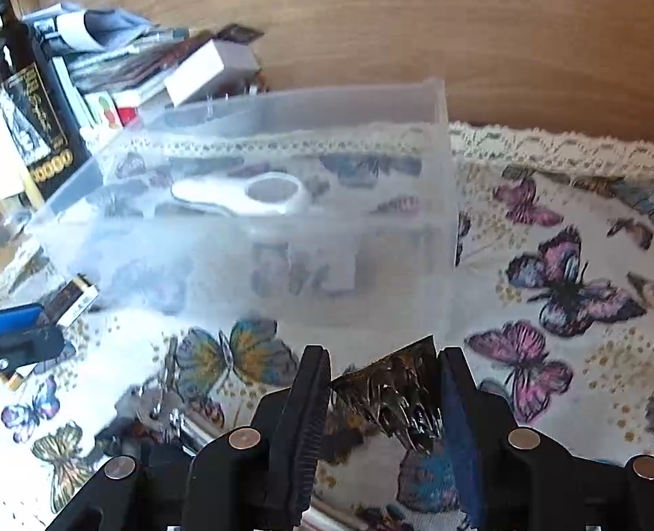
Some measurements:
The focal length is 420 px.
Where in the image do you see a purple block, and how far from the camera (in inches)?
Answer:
can't see any purple block
